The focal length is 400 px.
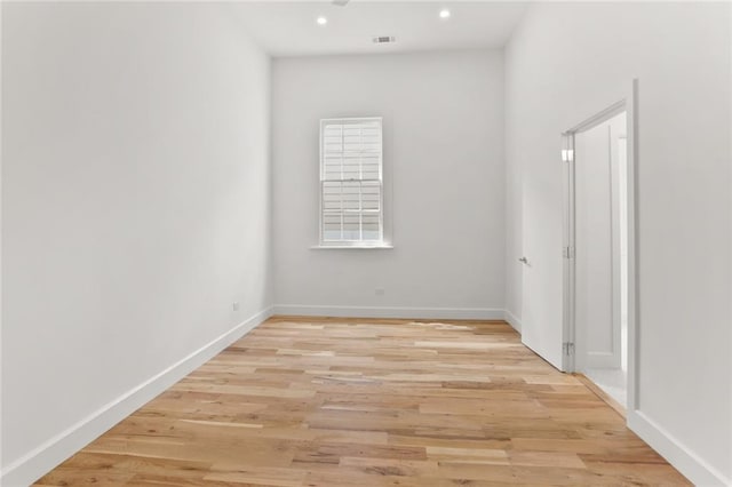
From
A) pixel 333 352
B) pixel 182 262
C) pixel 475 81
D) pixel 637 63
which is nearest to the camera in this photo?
pixel 637 63

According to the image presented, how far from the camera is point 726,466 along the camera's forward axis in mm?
1641

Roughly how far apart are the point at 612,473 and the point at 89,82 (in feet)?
11.2

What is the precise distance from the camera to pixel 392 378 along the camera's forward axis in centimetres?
315

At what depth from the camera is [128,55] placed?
2533mm

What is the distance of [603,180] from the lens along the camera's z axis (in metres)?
3.32

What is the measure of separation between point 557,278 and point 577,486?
1.82 meters

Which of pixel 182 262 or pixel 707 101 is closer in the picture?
pixel 707 101

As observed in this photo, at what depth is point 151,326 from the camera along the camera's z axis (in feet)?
9.14

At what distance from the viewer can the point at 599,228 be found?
3.35 m

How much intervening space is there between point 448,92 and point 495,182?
4.39 feet

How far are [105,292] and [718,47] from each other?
10.9ft

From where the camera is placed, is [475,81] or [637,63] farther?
[475,81]

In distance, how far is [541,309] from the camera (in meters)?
3.64

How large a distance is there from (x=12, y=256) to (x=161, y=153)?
1.37m

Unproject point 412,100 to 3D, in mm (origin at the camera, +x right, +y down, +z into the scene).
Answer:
(615, -1906, 5254)

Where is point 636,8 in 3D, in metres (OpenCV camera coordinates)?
(1.56, -1.36, 2.29)

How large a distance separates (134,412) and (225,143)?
258cm

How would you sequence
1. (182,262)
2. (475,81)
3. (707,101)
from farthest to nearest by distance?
(475,81), (182,262), (707,101)

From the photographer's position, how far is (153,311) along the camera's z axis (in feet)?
9.23

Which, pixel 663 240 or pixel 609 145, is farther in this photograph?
pixel 609 145

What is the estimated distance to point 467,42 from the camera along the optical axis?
495cm

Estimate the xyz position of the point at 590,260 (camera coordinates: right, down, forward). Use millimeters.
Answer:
(1912, 141, 3365)
